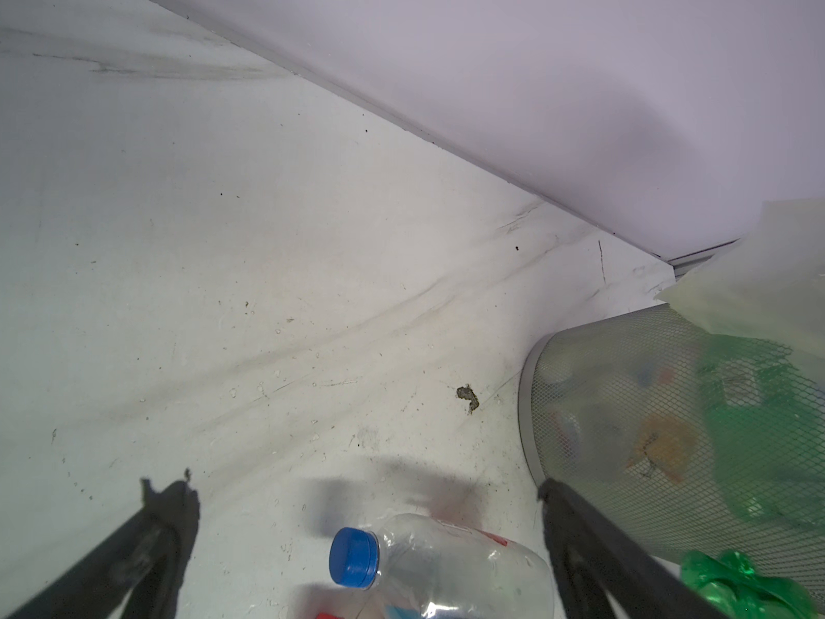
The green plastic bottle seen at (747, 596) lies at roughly 212 mm from the camera.
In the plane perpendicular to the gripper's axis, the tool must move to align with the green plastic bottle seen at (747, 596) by 228 mm to the right and 156 mm down.
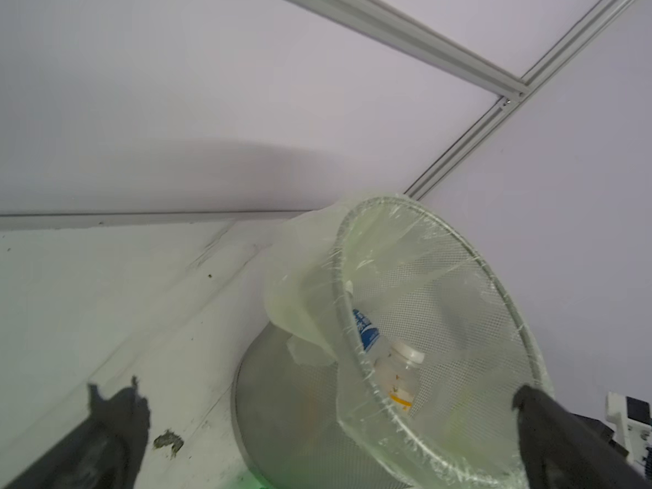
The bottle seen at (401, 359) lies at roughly 475 mm from the camera.
